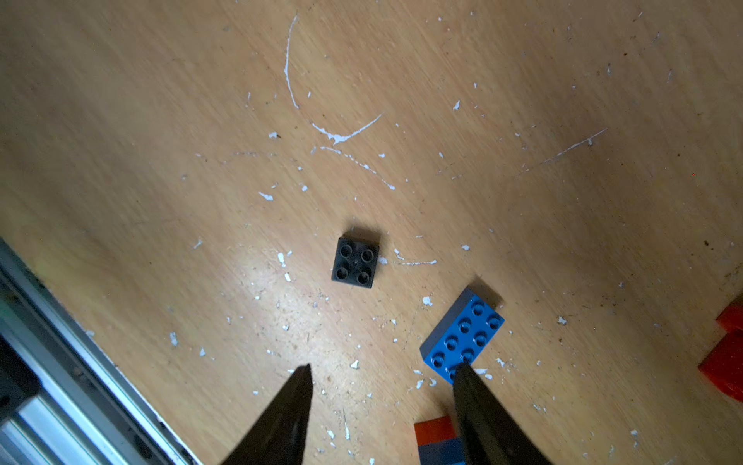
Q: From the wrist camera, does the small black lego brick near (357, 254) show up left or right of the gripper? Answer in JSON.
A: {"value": "left"}
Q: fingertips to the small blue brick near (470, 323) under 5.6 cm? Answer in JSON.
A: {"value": false}
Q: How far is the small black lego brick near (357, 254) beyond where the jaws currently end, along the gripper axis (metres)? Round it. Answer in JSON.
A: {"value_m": 0.10}
